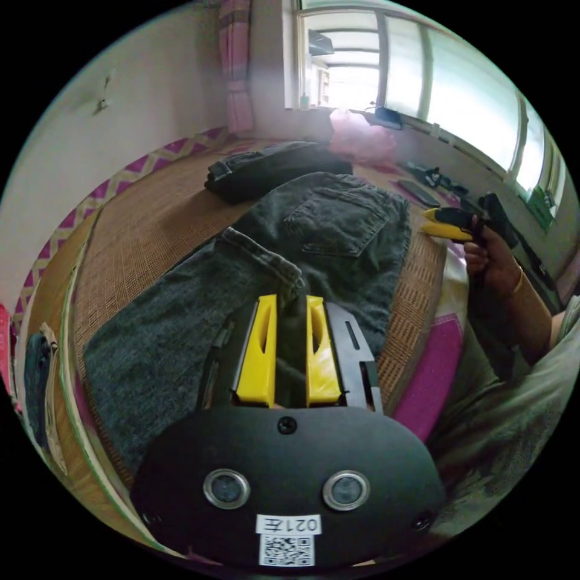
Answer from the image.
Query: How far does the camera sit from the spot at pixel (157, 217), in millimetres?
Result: approximately 417mm
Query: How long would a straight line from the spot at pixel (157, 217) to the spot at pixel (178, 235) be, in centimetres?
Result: approximately 20.8cm
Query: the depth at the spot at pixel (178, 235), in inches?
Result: approximately 13.7in
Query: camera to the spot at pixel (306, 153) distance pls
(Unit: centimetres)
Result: approximately 41.7cm
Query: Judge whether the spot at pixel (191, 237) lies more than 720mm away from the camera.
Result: no
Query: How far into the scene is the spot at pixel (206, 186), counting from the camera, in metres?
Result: approximately 0.491m
